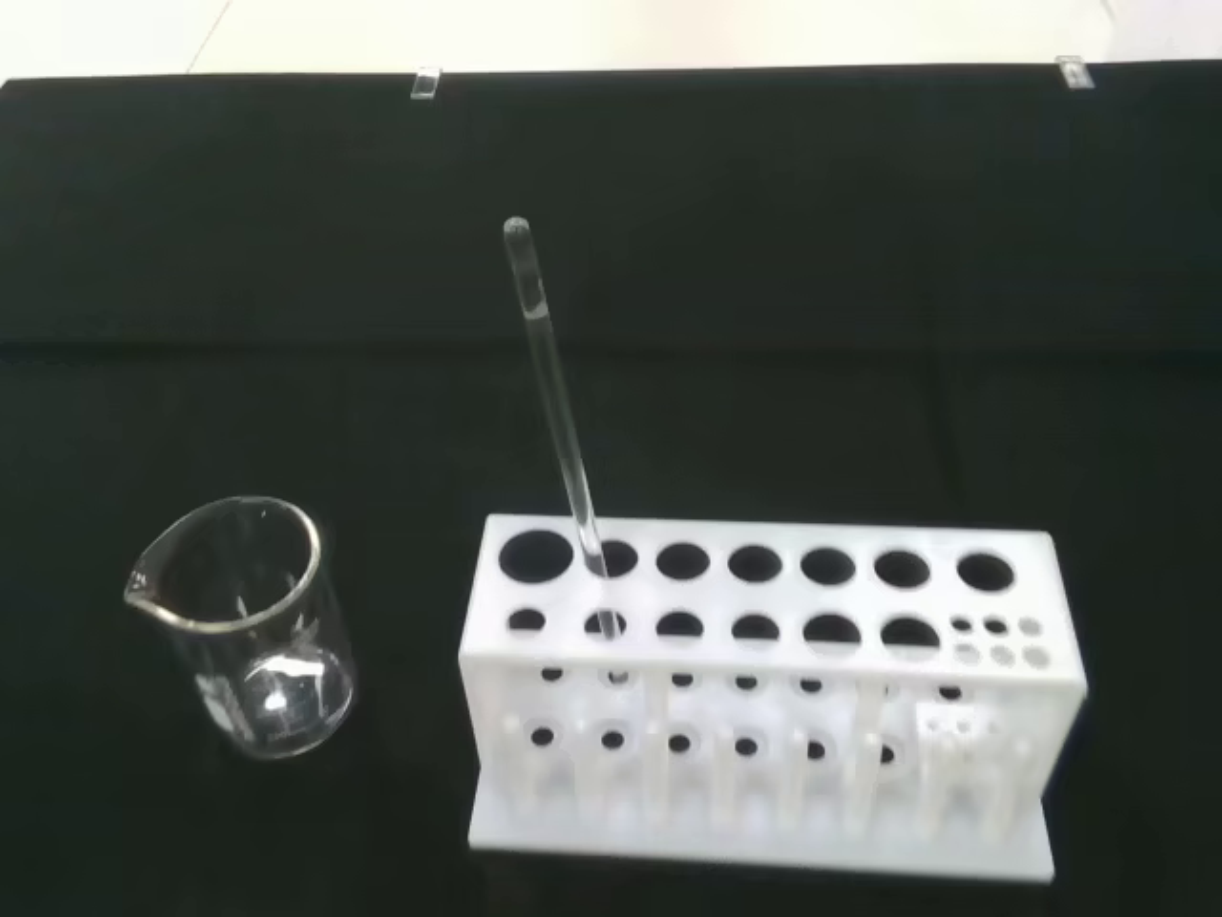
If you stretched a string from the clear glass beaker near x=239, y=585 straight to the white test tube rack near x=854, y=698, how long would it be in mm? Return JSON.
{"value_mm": 260}
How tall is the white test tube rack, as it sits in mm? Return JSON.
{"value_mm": 90}
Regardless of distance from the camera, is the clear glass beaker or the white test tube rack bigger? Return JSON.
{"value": "white test tube rack"}
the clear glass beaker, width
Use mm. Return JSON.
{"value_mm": 62}
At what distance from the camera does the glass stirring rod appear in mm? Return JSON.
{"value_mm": 354}
